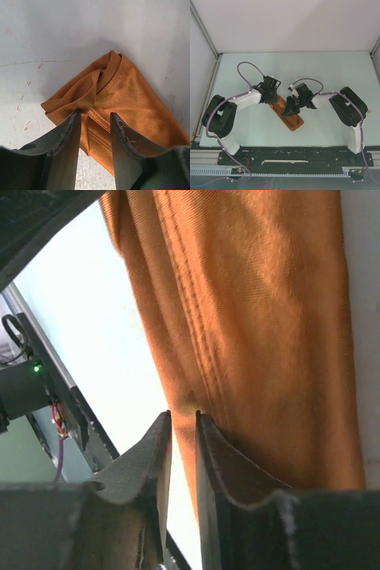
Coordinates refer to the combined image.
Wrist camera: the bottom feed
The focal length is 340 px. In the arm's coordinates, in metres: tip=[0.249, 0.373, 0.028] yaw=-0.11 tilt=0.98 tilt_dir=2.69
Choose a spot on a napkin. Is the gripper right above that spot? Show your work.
Napkin: pixel (260, 309)
Spot straight below the gripper: (186, 416)
Gap right in the picture ≈ 0.031 m
Gap up in the picture ≈ 0.061 m
Picture right, in the arm's axes = (cos(yaw), sin(yaw)) = (cos(-0.11), sin(-0.11)) = (0.994, -0.110)
Picture up, in the arm's axes = (-sin(yaw), cos(yaw)) = (0.110, 0.994)
Move = gap right · picture right + gap up · picture up = 0.031 · (0.994, -0.110) + 0.061 · (0.110, 0.994) = (0.038, 0.057) m
New position = tip + move = (0.249, 0.373) + (0.038, 0.057) = (0.287, 0.430) m
Distance to move = √(0.038² + 0.057²) = 0.069 m
Lined up (within 0.02 m)? 0.069 ≥ 0.02, so no
